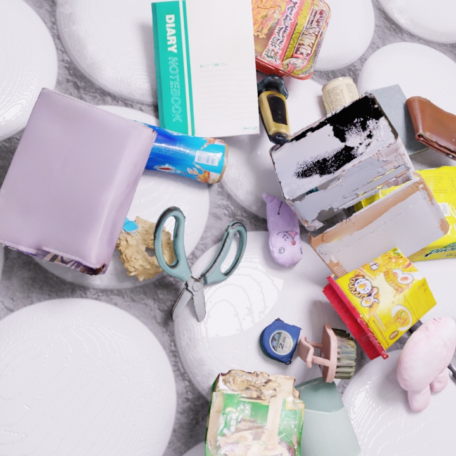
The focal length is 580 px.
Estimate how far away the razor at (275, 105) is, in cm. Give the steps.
Edges: (271, 74), (276, 144)
Physical span across the line of sight ≈ 10.5 cm
Span in the image = √((276 - 271)² + (144 - 74)²) = 70 px
Depth = focal length × physical span / span in the image = 580 × 10.5 / 70 = 87.0 cm
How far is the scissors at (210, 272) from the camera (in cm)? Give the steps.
Edges: (172, 206), (173, 318)
Physical span across the line of sight ≈ 15.4 cm
Span in the image = √((173 - 172)² + (318 - 206)²) = 112 px
Depth = focal length × physical span / span in the image = 580 × 15.4 / 112 = 79.8 cm
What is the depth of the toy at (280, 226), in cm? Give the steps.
Edges: (279, 199), (288, 267)
Physical span across the line of sight ≈ 10.2 cm
Span in the image = √((288 - 279)² + (267 - 199)²) = 69 px
Depth = focal length × physical span / span in the image = 580 × 10.2 / 69 = 85.7 cm
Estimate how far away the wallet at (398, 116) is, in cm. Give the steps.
Edges: (382, 87), (424, 150)
Physical span across the line of sight ≈ 13.0 cm
Span in the image = √((424 - 382)² + (150 - 87)²) = 76 px
Depth = focal length × physical span / span in the image = 580 × 13.0 / 76 = 99.2 cm
